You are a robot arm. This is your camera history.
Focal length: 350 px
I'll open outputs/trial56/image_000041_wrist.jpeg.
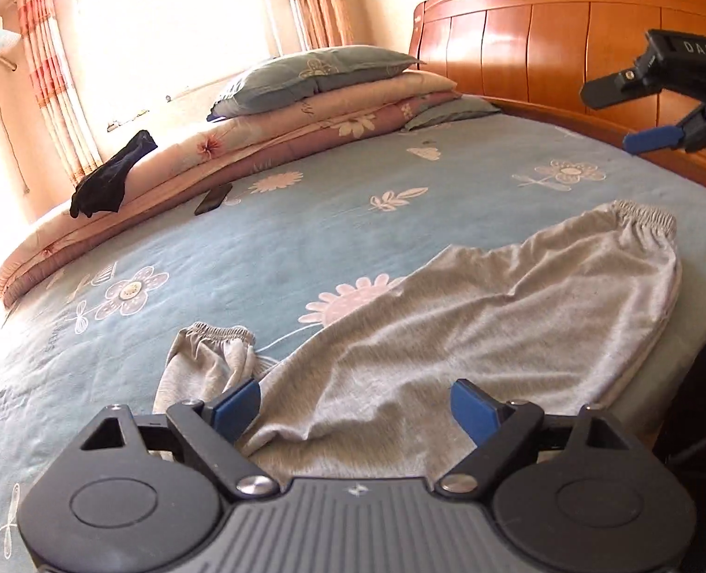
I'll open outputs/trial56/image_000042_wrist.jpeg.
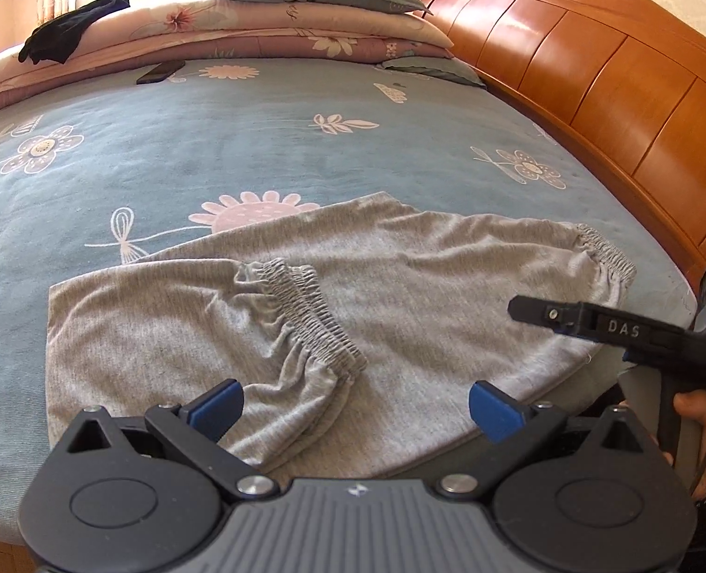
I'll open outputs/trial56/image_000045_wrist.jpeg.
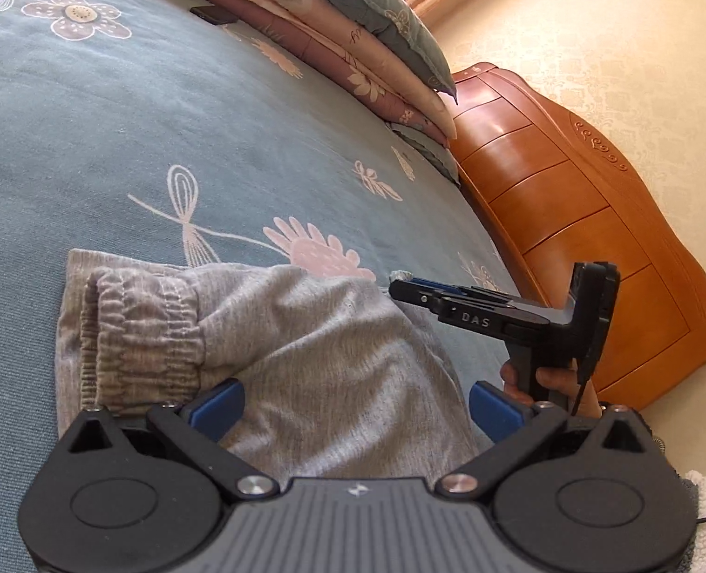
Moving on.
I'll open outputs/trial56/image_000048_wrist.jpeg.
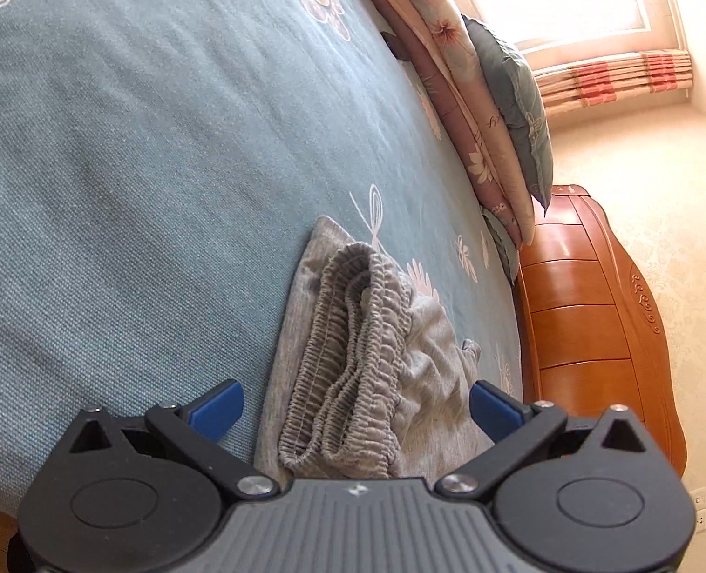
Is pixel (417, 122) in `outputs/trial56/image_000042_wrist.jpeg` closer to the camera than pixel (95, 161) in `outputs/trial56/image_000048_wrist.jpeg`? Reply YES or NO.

NO

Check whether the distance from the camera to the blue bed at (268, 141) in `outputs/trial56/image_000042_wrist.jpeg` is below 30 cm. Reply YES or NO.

NO

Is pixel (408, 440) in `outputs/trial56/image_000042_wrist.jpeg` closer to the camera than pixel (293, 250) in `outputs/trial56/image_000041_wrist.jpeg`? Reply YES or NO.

YES

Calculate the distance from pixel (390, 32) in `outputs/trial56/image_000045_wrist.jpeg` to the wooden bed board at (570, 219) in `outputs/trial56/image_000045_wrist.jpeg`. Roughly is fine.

83 cm

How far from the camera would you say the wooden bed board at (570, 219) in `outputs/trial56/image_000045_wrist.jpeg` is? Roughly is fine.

100 cm

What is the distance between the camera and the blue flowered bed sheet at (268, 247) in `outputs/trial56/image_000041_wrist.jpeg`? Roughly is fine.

58 cm

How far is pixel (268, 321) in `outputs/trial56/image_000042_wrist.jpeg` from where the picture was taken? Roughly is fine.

24 cm

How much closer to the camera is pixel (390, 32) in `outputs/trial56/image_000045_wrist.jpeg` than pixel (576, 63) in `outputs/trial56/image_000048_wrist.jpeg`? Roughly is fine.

89 cm

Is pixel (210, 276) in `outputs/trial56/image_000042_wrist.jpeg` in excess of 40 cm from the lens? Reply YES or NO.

NO

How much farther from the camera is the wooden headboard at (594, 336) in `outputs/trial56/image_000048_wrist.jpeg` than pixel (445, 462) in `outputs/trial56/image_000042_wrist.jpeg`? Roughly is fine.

87 cm

